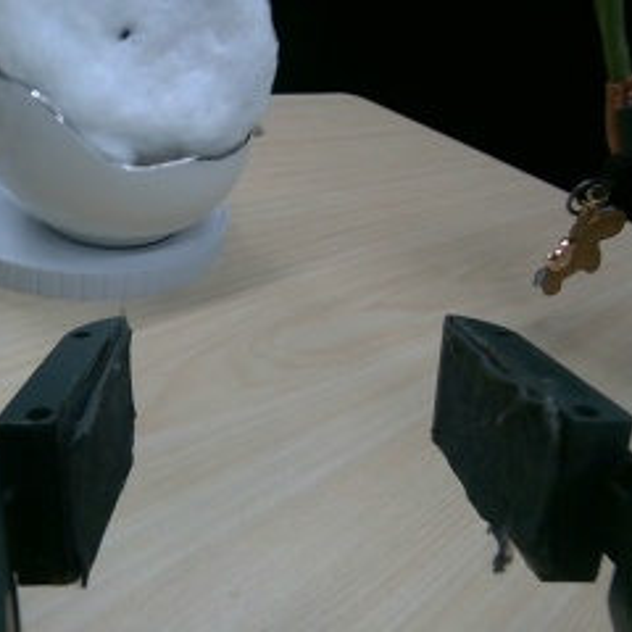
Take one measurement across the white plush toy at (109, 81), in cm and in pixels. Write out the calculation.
Physical size ≈ 11.2 cm
Opposite edges: (17, 81), (272, 81)
Size in pixels = 272 - 17 = 255 px
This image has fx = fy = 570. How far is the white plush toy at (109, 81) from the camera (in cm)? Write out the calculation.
Depth = focal length × physical size / size in pixels = 570 × 11.2 / 255 = 25.0 cm
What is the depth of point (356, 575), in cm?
18.3
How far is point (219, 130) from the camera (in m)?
0.255
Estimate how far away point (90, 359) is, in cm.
8.3
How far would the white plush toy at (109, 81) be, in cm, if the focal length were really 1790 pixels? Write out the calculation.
Depth = focal length × physical size / size in pixels = 1790 × 11.2 / 255 = 78.6 cm
